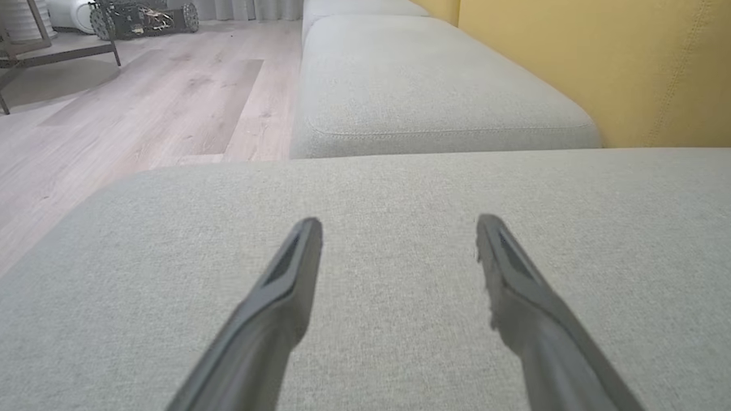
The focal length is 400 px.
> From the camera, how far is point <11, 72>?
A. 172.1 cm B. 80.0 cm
A
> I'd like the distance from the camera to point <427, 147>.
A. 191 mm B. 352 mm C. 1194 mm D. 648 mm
D
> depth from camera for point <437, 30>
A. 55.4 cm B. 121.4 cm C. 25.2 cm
B
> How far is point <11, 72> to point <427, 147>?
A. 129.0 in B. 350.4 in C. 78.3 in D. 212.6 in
C
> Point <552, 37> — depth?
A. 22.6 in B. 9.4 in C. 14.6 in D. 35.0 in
D
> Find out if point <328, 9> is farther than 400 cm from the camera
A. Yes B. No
B
